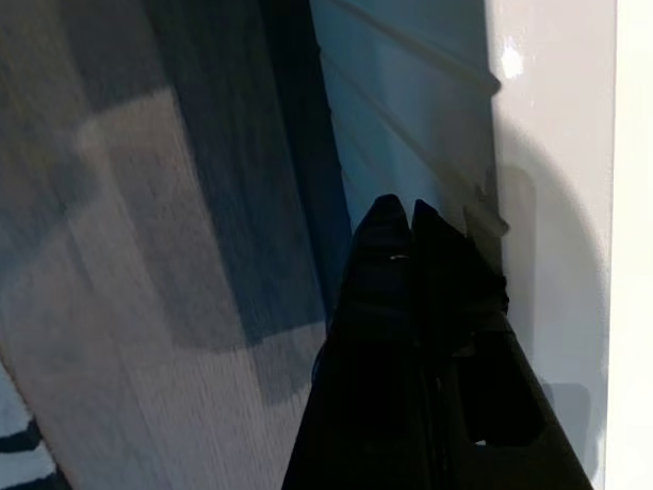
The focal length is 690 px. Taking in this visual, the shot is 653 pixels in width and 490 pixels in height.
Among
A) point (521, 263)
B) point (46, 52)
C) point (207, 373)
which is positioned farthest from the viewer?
point (207, 373)

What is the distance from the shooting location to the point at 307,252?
1.877 feet

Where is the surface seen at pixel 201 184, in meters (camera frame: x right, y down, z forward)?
(-0.095, -0.045, 0.529)

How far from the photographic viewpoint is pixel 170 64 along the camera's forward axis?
0.486 meters

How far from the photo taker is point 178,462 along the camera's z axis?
0.633 metres

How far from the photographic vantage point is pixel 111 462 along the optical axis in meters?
0.613

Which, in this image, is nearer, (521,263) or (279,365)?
(521,263)

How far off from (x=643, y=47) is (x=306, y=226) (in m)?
0.372

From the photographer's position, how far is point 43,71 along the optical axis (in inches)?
18.56

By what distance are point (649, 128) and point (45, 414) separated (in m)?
0.527

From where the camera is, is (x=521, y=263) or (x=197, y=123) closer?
(x=521, y=263)

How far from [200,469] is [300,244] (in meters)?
0.247

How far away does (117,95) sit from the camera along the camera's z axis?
1.600ft

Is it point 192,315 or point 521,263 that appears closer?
point 521,263

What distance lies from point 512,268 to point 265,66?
417 mm

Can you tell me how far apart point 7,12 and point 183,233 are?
19.3cm

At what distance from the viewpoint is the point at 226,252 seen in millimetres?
557

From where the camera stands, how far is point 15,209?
507 millimetres

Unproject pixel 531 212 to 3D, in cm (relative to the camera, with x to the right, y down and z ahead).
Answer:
(3.2, -0.5, 10.8)

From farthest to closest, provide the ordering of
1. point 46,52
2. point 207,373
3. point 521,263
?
point 207,373
point 46,52
point 521,263

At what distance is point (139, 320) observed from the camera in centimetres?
56.5

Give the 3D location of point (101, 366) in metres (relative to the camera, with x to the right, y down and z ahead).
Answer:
(-0.187, 0.102, 0.573)

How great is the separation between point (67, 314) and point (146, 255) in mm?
80
